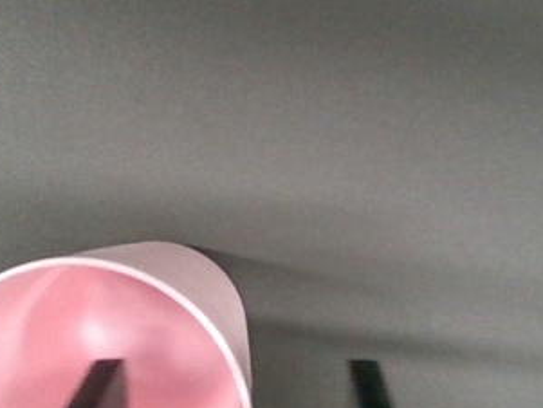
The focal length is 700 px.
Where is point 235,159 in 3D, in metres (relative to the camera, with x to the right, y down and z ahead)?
(-0.012, -0.015, 0.232)

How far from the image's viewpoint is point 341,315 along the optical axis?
235 millimetres

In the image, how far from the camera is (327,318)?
23.5cm

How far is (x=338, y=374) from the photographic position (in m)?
0.237

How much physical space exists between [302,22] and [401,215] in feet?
0.234

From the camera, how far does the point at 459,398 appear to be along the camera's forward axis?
0.770ft

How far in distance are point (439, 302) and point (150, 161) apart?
10.6cm

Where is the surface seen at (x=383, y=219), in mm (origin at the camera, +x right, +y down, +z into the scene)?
(37, 5, 231)

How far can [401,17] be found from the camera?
225mm

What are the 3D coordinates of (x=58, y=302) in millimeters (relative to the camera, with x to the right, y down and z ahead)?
(-63, 29, 207)

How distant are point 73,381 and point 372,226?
0.343 feet

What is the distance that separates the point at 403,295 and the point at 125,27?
12.8 centimetres

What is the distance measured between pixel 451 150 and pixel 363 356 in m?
0.074

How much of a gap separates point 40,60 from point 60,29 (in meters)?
0.012

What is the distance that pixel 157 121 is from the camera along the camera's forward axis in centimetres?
23.2

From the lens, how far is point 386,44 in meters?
0.226

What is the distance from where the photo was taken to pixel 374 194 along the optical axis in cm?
23.0

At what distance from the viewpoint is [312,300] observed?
235 millimetres
